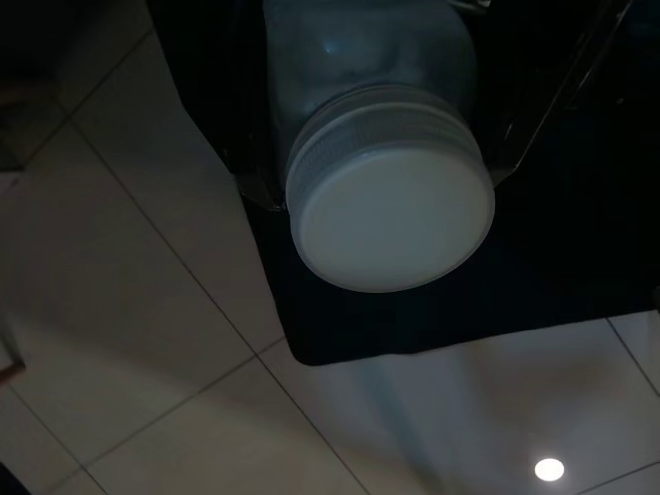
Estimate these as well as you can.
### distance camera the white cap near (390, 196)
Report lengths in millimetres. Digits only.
61

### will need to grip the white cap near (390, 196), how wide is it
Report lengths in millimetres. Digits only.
31

